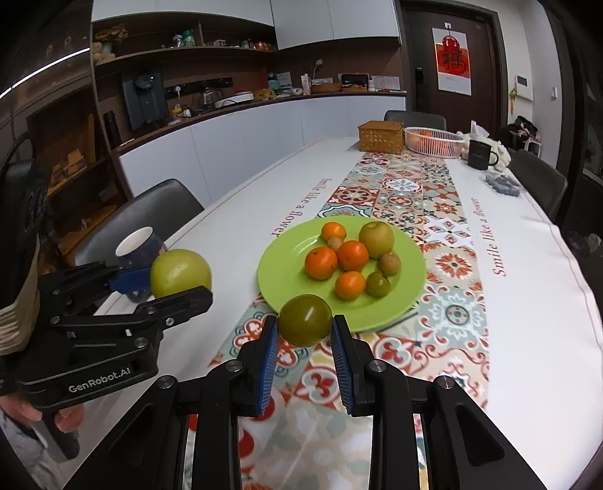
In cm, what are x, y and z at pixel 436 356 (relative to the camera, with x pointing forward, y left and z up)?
(19.4, -13.3, -9.7)

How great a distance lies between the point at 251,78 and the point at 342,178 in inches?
74.28

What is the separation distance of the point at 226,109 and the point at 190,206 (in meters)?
0.874

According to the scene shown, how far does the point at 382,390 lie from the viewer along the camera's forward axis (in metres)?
0.061

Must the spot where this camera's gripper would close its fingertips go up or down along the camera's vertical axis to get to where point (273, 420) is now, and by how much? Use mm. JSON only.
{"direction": "down", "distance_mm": 108}

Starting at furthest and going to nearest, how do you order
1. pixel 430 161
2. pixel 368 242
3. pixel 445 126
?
1. pixel 445 126
2. pixel 430 161
3. pixel 368 242

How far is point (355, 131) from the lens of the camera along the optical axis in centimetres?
166.7

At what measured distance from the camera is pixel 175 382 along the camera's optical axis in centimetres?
6.2

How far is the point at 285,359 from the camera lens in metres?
0.220

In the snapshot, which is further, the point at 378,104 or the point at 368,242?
the point at 378,104

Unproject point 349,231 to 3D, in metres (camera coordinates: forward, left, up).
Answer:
(0.355, -0.070, 0.043)

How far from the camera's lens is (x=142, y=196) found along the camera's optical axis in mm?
457

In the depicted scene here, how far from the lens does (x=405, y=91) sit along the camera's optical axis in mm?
1444

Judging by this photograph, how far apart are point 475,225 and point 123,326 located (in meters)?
0.498

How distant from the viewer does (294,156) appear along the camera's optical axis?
0.811 m

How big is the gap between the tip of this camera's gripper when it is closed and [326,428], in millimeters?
114

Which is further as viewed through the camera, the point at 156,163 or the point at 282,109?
the point at 282,109

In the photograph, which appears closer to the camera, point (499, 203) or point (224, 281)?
point (224, 281)

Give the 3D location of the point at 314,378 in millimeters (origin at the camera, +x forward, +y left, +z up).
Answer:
(200, -9, -113)

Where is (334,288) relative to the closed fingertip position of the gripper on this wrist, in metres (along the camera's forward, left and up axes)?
(0.132, -0.033, 0.004)

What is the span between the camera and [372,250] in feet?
0.941

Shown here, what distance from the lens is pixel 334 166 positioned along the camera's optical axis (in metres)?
0.655

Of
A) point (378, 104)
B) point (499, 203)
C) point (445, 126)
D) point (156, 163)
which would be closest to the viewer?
point (499, 203)

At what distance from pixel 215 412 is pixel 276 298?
0.689 ft

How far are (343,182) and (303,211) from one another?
165 millimetres

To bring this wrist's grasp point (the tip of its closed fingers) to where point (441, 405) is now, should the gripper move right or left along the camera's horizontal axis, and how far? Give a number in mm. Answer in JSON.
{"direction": "right", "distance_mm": 40}

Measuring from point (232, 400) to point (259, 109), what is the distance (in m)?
1.609
